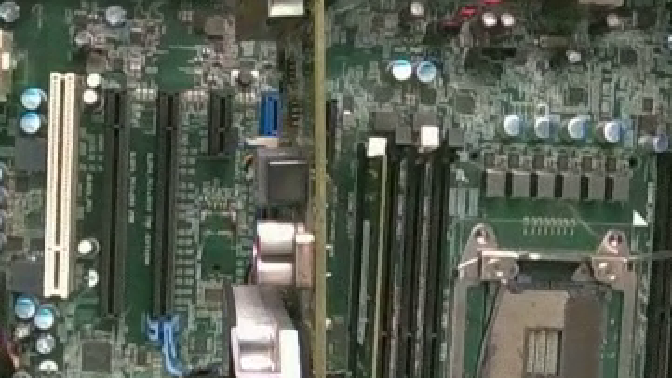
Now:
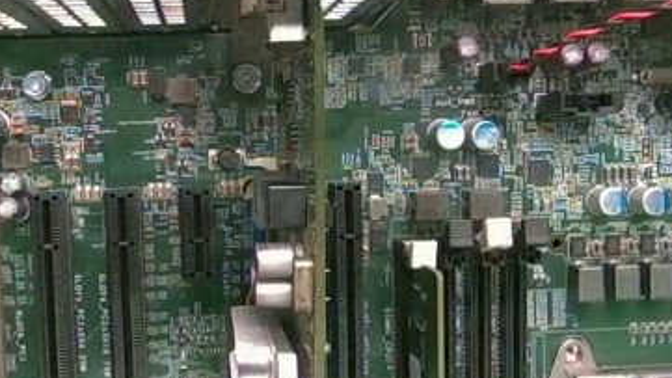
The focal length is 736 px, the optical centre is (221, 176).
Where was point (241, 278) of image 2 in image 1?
[248, 163]
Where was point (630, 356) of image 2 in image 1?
[522, 241]
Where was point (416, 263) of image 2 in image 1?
[371, 153]
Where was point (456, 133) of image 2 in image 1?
[406, 69]
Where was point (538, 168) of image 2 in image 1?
[464, 101]
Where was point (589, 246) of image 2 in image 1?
[497, 160]
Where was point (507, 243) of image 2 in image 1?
[435, 144]
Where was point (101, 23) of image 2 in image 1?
out of view
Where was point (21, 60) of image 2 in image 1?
out of view
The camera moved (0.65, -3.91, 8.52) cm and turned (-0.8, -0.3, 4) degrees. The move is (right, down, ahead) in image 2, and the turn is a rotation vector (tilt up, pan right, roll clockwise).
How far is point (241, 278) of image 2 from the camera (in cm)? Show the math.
In image 1: (248, 163)
Lens distortion: small
Without the rotation = (248, 163) rotated by (0.8, 0.3, -4) degrees = (251, 151)
Parallax in y = 151 - 278 = -127 px
Pixels from centre = 151 - 176 = -25 px
Depth = (focal length × move down - pixels from centre × move ahead) / parallax = (736 × (-3.91) - (-25) × 8.52) / (-127) = (-2877.76 - (-213)) / (-127) = -2664.76 / (-127) = 21.0 cm
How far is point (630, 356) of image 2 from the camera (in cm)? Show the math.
In image 1: (522, 241)
Lens distortion: small
Without the rotation = (522, 241) rotated by (0.8, 0.3, -4) degrees = (530, 209)
Parallax in y = 209 - 356 = -147 px
Pixels from centre = 209 - 176 = 33 px
Depth = (focal length × move down - pixels from centre × move ahead) / parallax = (736 × (-3.91) - 33 × 8.52) / (-147) = (-2877.76 - 281.16) / (-147) = -3158.92 / (-147) = 21.5 cm
